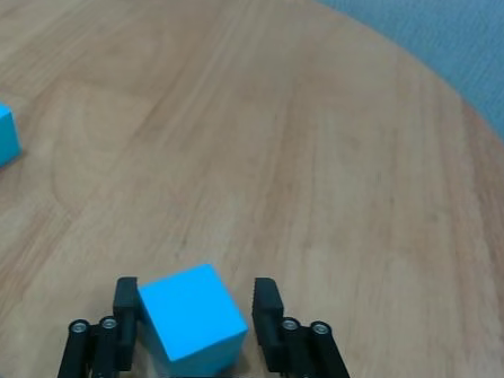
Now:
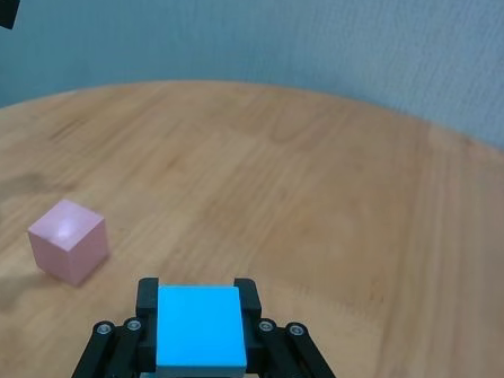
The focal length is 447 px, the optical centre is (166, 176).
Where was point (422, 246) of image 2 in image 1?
[205, 55]
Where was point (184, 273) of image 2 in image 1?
[1, 82]
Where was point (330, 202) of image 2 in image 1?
[140, 32]
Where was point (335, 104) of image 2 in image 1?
out of view
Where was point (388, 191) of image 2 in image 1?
[191, 23]
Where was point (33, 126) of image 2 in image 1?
out of view
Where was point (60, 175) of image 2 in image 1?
out of view
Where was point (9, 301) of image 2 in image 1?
out of view
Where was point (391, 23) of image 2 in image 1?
out of view
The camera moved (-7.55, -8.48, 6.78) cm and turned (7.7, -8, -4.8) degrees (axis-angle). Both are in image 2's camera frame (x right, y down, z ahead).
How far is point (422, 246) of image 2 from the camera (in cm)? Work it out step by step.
In image 1: (205, 55)
Lens distortion: small
Corrected for the turn = (205, 55) rotated by (-7.7, 8, 4.8) degrees = (275, 122)
Disparity in x = 275 − 422 = -147 px
Pixels from centre = 275 − 166 = 109 px
Depth = (focal length × move right − pixels from centre × move ahead) ÷ disparity = (447 × (-7.55) − 109 × 6.78) ÷ (-147) = (-3374.85 − 739.02) ÷ (-147) = -4113.87 ÷ (-147) = 28.0 cm
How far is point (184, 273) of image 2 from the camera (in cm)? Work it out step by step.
In image 1: (1, 82)
Lens distortion: small
Corrected for the turn = (1, 82) rotated by (-7.7, 8, 4.8) degrees = (77, 136)
Disparity in y = 136 − 273 = -137 px
Pixels from centre = 136 − 176 = -40 px
Depth = (focal length × move down − pixels from centre × move ahead) ÷ disparity = (447 × (-8.48) − (-40) × 6.78) ÷ (-137) = (-3790.56 − (-271.2)) ÷ (-137) = -3519.36 ÷ (-137) = 25.7 cm
